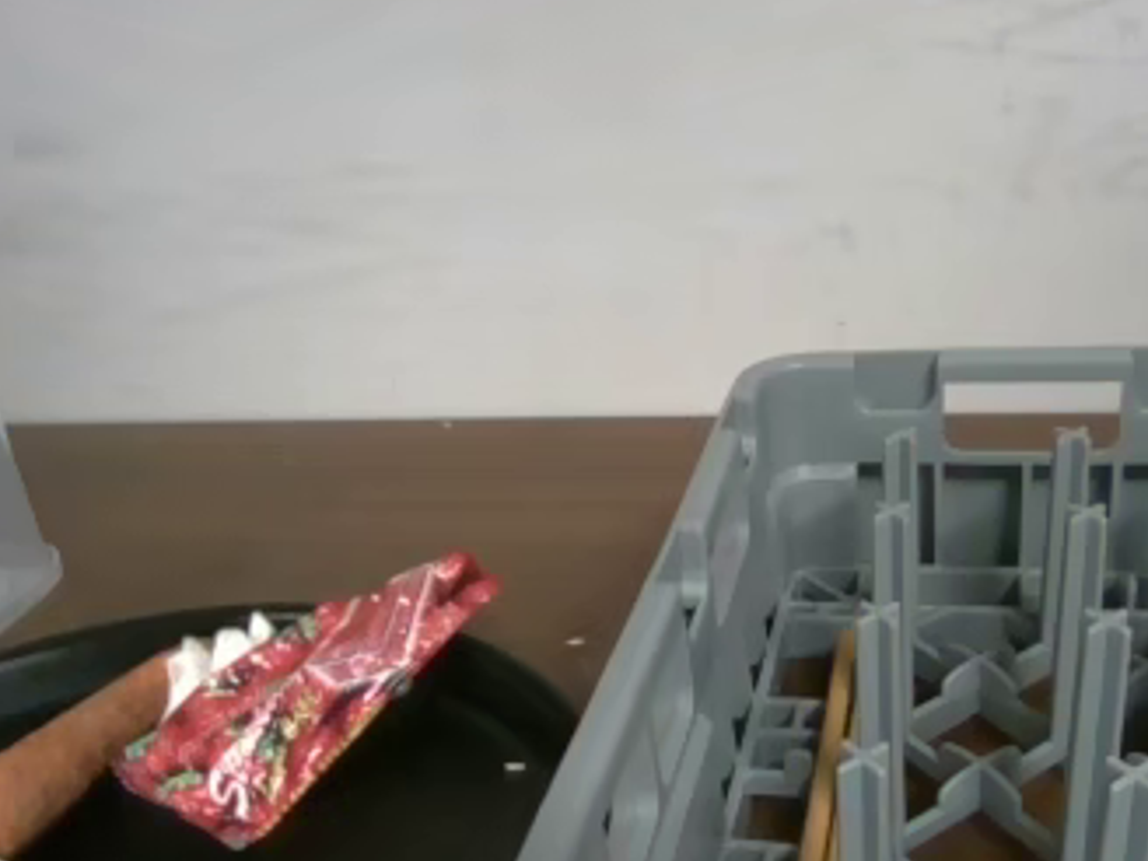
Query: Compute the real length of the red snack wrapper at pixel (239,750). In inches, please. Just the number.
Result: 4.7
